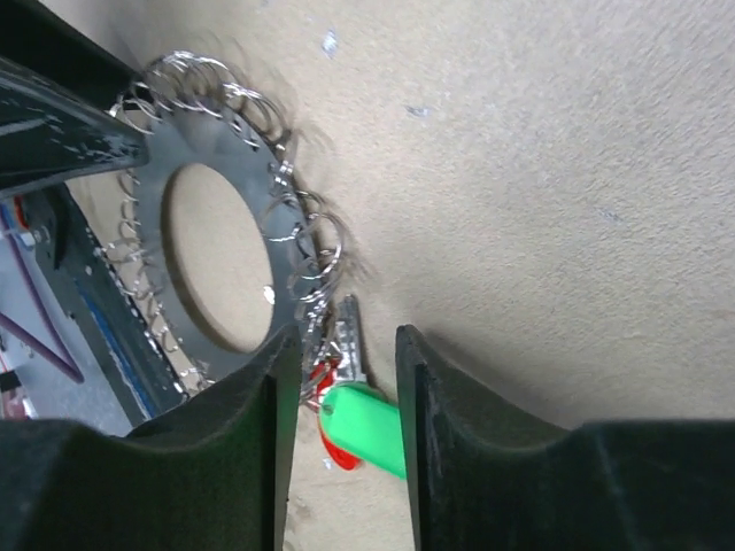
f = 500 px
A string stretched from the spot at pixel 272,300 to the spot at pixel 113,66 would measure 0.119 m.
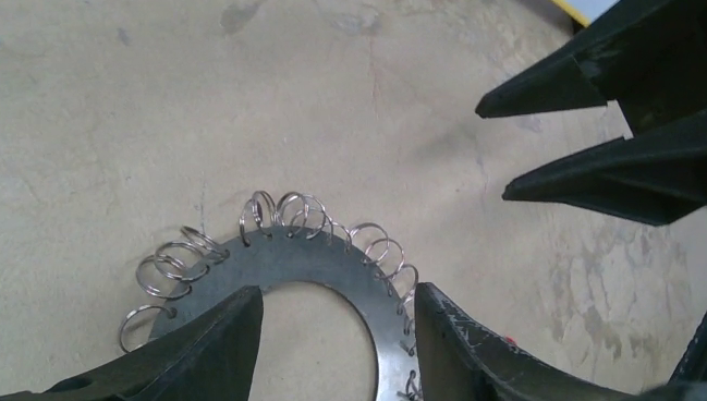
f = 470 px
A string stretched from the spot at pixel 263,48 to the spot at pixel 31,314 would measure 0.174 m.
